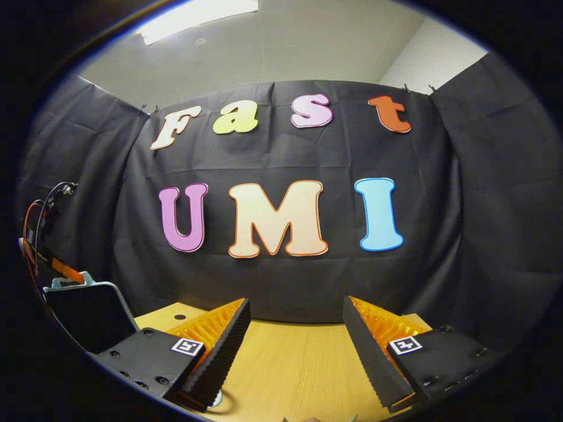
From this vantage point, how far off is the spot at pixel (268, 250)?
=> Roughly 26.1 inches
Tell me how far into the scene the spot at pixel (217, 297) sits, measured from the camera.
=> Roughly 26.8 inches
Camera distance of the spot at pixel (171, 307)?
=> Roughly 27.0 inches
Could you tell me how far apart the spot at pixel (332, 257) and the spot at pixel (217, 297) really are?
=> Roughly 20.1 inches
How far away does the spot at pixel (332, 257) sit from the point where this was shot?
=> Roughly 24.9 inches
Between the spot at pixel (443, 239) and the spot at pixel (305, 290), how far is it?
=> Roughly 25.0 inches
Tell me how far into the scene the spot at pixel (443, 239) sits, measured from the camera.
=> Roughly 22.5 inches
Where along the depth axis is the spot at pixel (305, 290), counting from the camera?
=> Roughly 24.9 inches
